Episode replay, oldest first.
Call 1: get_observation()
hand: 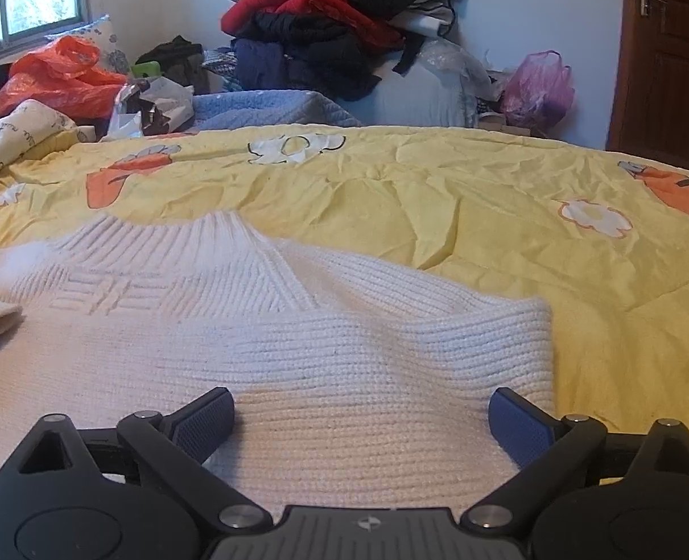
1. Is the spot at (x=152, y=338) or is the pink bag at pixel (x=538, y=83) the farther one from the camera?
The pink bag at pixel (x=538, y=83).
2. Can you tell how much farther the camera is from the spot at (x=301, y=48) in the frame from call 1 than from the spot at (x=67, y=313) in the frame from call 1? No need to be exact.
~106 cm.
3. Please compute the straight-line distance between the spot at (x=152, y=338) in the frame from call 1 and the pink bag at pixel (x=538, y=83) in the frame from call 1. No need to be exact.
~172 cm.
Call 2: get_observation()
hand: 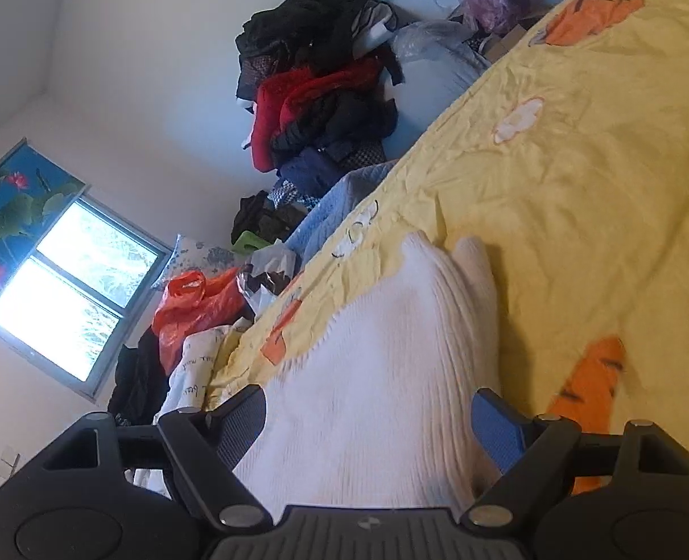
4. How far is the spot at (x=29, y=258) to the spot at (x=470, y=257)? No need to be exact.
~268 cm.
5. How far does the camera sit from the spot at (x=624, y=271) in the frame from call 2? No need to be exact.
~17 cm.
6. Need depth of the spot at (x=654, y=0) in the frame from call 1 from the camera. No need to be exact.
~119 cm.
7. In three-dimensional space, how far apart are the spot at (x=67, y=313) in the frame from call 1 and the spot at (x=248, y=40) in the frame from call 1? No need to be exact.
~146 cm.
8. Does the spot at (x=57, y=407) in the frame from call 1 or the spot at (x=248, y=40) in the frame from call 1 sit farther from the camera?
The spot at (x=248, y=40) in the frame from call 1.
